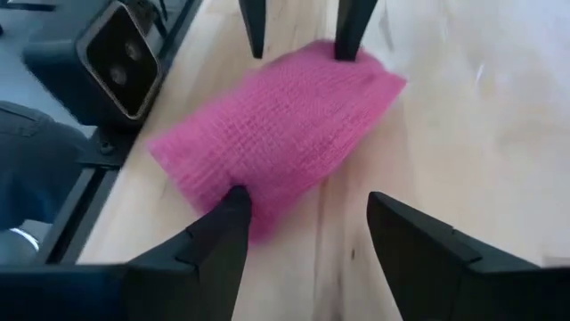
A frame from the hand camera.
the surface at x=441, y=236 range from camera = 7.0 cm
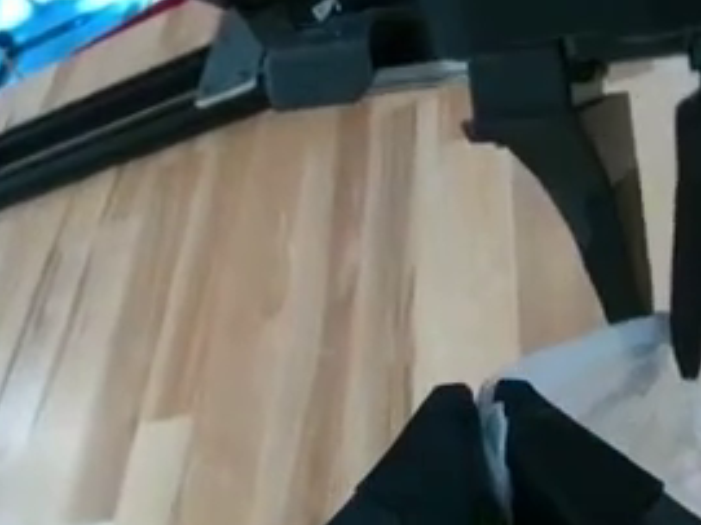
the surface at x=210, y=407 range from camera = 44.4 cm
